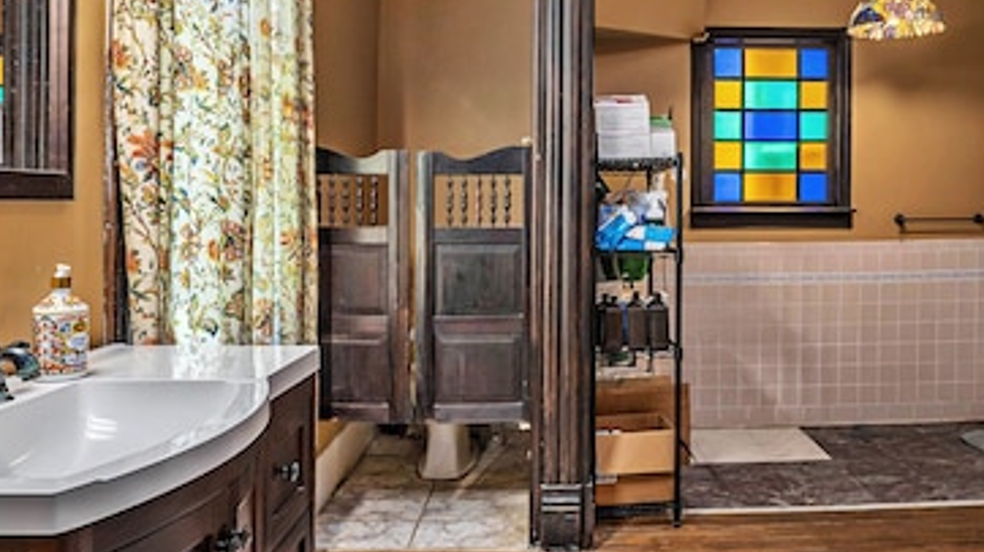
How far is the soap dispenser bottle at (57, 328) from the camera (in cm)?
154.3
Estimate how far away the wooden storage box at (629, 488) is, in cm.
321.3
